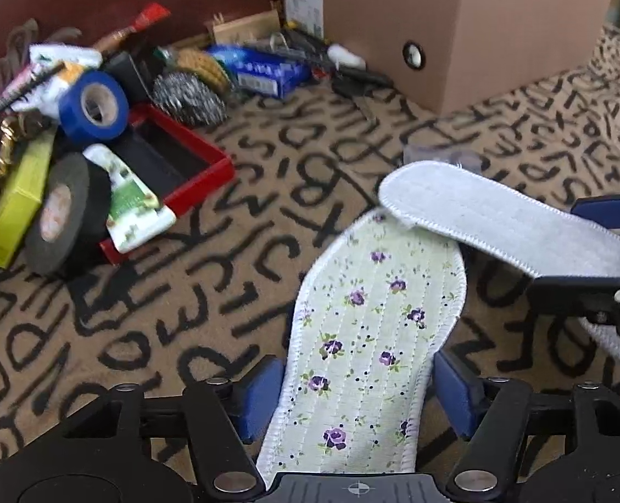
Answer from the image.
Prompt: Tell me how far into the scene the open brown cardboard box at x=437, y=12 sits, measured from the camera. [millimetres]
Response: Roughly 255 mm.

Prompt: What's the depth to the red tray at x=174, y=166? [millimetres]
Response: Roughly 271 mm.

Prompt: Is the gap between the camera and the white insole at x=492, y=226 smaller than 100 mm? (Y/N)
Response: N.

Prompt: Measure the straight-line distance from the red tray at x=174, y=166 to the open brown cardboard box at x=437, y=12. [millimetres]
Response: Roughly 220 mm.

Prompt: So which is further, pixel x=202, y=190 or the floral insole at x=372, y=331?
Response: Pixel x=202, y=190.

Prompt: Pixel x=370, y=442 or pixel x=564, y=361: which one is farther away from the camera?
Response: Pixel x=564, y=361.

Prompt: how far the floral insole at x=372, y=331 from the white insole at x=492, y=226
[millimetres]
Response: Roughly 89 mm.

